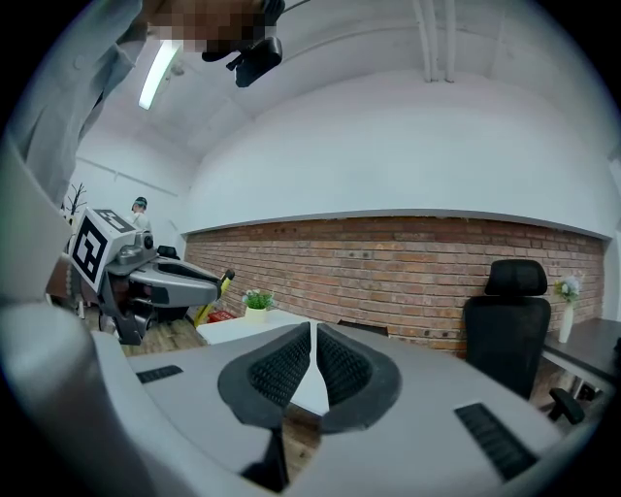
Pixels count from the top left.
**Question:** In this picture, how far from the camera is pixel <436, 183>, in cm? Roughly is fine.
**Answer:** around 60 centimeters

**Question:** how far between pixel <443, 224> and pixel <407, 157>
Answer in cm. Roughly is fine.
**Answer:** around 45 centimeters

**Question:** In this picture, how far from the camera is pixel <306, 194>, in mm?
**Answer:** around 991 millimeters

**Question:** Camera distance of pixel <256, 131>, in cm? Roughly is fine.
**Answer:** around 159 centimeters

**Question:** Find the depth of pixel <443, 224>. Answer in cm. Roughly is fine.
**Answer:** around 68 centimeters

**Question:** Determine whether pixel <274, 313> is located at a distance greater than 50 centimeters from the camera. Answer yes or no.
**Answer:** yes

